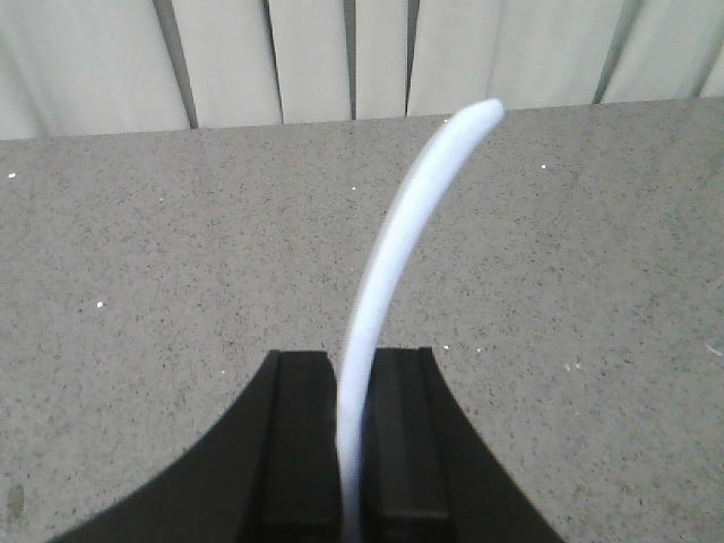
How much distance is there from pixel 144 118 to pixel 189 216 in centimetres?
16.0

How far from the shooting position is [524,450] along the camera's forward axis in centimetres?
37.0

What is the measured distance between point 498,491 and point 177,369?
1.213ft

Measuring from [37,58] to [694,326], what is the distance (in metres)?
0.661

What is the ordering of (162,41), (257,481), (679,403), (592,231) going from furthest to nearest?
1. (162,41)
2. (592,231)
3. (679,403)
4. (257,481)

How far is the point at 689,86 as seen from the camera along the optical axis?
2.206 ft

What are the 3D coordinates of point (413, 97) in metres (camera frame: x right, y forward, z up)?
(0.072, 0.632, 0.170)

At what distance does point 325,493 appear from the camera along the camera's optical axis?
7.7cm

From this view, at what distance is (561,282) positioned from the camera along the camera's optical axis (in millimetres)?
472

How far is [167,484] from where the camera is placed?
71 millimetres

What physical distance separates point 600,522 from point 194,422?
263 millimetres

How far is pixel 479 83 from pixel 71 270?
0.459 m

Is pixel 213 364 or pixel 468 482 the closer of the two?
pixel 468 482

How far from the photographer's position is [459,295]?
1.514 feet

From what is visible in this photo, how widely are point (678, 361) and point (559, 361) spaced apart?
88 millimetres

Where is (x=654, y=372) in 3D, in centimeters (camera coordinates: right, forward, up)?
(22.2, 41.1, -9.0)

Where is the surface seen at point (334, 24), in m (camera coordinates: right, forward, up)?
(-0.015, 0.561, 0.224)

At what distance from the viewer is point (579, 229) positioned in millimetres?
518

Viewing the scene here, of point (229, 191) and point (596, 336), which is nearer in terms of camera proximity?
point (596, 336)

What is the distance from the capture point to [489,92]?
65.5 centimetres

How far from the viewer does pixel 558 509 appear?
34.4cm

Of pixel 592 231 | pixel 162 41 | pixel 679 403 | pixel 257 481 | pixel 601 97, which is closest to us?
pixel 257 481

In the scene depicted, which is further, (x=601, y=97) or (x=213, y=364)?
(x=601, y=97)
